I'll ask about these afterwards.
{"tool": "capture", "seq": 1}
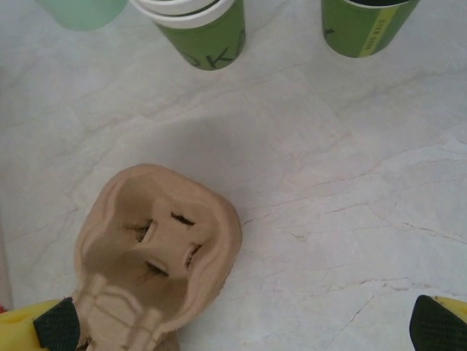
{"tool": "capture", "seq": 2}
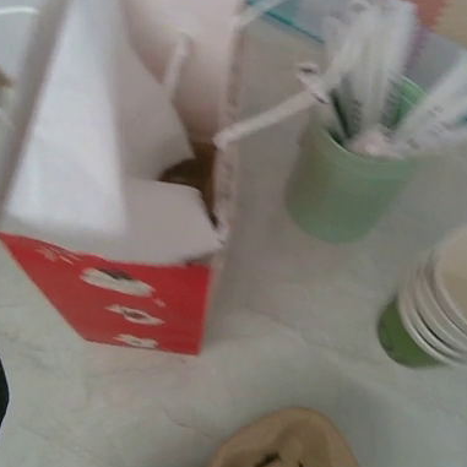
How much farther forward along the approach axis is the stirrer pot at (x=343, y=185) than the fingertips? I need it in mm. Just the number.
324
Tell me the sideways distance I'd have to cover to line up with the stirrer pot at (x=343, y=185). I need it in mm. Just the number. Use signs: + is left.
-95
